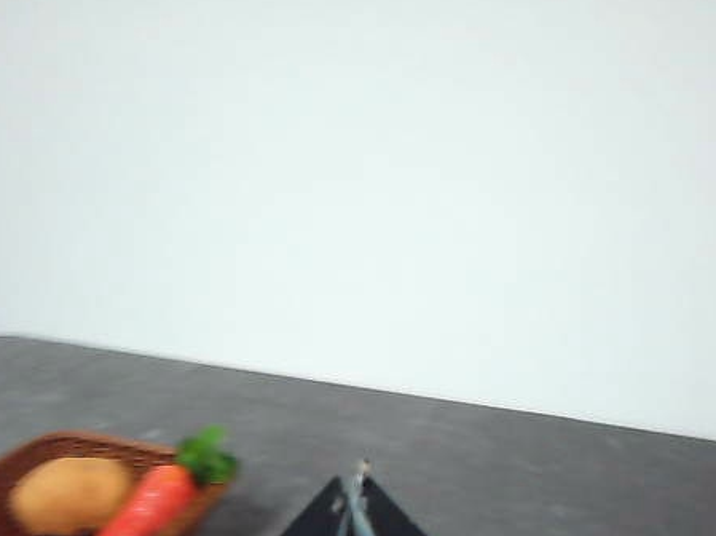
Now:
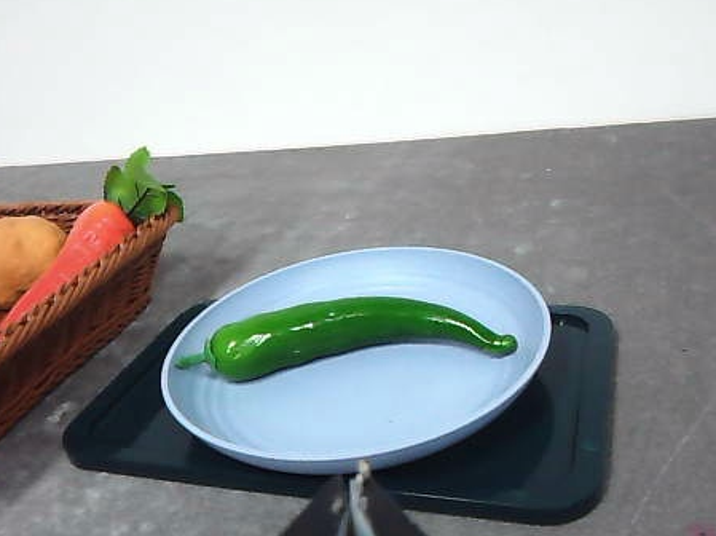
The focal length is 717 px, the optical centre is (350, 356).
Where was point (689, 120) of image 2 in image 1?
[685, 436]
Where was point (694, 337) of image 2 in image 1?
out of view
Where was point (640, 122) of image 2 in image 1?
[641, 427]
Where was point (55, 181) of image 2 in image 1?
[114, 372]
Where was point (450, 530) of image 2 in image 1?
out of view
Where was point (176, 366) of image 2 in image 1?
out of view
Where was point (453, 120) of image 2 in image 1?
[477, 390]
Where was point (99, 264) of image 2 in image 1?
[161, 533]
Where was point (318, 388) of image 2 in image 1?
out of view
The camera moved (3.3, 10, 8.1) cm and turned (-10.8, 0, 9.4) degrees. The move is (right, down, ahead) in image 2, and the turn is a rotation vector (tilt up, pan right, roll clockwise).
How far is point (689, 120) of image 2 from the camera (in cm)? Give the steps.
Match in image 1: (685, 436)
Lens distortion: small
With the camera's turn undone = (685, 436) rotated by (10.8, 0, -9.4) degrees = (684, 245)
Parallax in y = 245 - 120 = 125 px
Pixels from centre = 245 - 356 = -111 px
Depth = (focal length * move down - pixels from centre * move ahead) / parallax = (717 * 10 - (-111) * 8.1) / 125 = (7170 - (-899.1)) / 125 = 8069.1 / 125 = 64.6 cm
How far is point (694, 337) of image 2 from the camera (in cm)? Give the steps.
Match in image 1: out of view, so can't triangulate
Depth by eye ≈ 36.9 cm
